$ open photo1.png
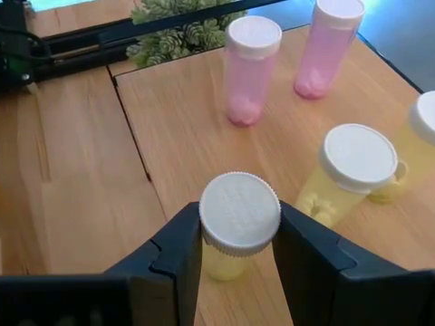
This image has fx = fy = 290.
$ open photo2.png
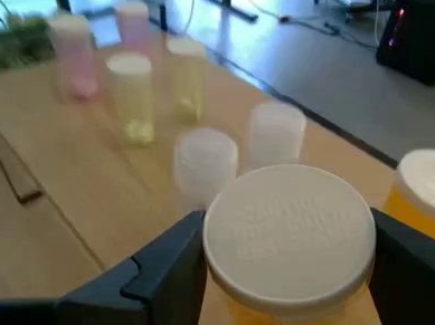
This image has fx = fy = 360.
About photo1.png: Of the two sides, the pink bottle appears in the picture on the right.
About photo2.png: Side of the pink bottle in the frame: left.
